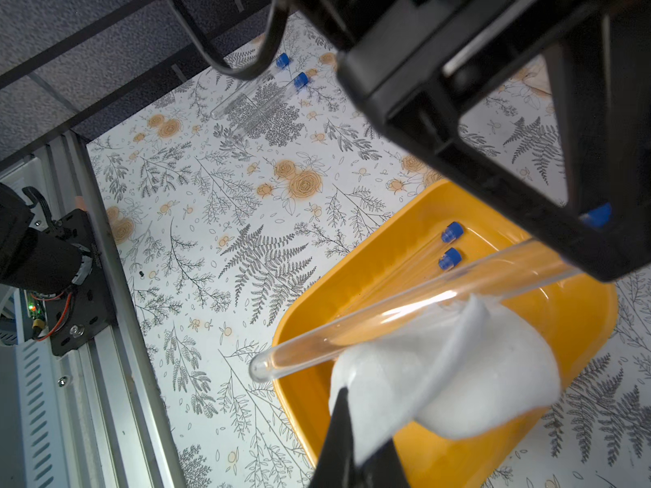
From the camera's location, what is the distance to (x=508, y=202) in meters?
0.066

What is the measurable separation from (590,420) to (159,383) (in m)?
0.398

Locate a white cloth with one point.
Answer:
[466,371]

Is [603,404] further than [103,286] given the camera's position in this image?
No

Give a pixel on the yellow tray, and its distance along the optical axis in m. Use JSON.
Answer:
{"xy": [298, 321], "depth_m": 0.238}

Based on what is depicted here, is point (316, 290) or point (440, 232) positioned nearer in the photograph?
point (316, 290)

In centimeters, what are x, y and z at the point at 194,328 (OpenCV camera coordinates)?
(-14.3, 8.8, 32.0)

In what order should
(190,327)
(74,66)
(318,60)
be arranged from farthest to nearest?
1. (74,66)
2. (318,60)
3. (190,327)

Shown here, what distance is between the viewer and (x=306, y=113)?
423 millimetres

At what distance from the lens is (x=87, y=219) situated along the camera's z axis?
1.436ft

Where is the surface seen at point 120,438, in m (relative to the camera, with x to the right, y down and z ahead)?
(-0.202, 0.180, 0.293)

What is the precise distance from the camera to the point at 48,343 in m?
0.360

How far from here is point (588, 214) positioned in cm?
7.5

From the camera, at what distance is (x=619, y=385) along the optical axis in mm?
197

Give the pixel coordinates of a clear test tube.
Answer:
(403, 313)

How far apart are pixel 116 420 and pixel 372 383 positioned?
0.342 meters

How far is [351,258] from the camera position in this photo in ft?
0.762

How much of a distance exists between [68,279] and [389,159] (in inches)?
16.48

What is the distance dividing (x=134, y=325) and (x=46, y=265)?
115mm

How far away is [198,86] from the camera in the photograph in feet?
1.711
